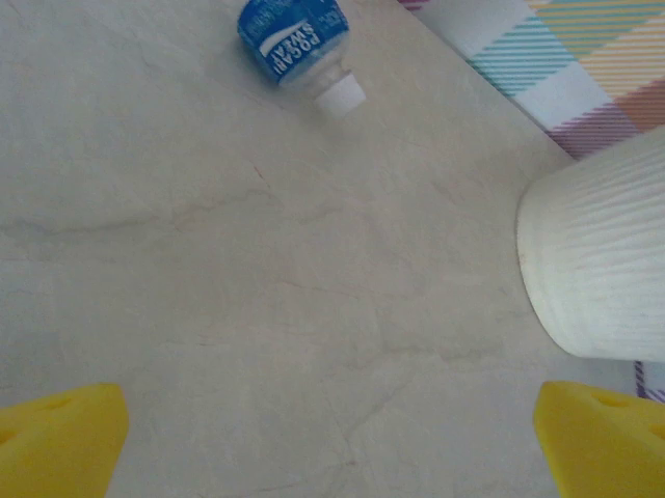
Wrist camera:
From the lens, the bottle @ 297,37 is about 24.0 cm away.
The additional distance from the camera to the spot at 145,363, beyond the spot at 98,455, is 12.4 cm.
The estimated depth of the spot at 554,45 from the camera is 43.9 cm.
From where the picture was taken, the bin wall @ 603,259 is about 36.6 cm away.
